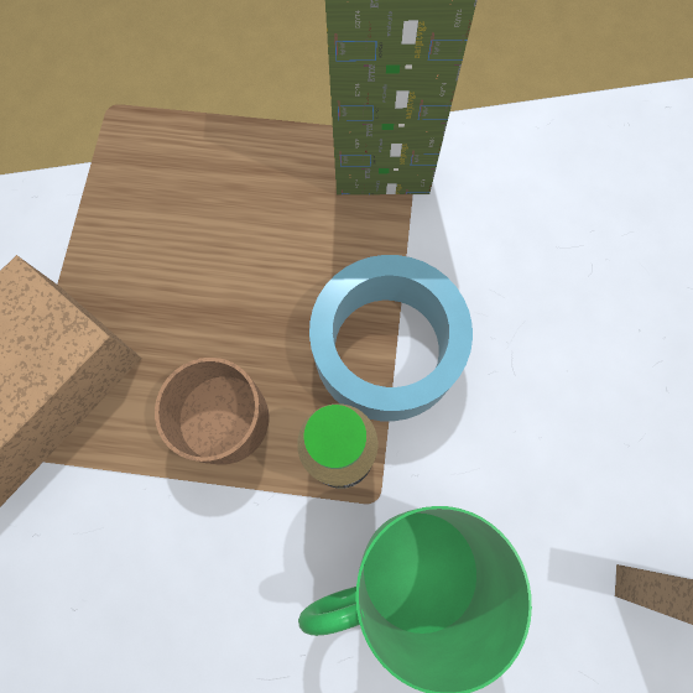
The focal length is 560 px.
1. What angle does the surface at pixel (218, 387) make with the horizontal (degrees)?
roughly 0°
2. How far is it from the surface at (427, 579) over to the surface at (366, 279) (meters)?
roughly 0.200m
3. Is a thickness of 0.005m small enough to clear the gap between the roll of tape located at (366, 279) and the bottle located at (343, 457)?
yes
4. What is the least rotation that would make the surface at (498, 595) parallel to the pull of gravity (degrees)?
roughly 2°
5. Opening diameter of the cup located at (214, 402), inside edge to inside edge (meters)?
roughly 0.060m
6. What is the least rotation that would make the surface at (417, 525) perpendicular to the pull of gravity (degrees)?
roughly 0°
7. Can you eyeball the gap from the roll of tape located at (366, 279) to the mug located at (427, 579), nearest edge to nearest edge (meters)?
roughly 0.060m
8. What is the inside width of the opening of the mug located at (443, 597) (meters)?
roughly 0.081m
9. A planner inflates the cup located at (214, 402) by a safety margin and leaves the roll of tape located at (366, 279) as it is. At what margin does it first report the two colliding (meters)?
roughly 0.041m
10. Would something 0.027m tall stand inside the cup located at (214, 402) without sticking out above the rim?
yes
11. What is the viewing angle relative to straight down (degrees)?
roughly 15°
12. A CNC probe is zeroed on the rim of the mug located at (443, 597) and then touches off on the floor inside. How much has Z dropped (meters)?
roughly 0.100m
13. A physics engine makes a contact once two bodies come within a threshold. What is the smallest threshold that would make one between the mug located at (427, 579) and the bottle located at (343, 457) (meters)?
roughly 0.027m
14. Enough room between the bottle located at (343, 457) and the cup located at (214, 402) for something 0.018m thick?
yes
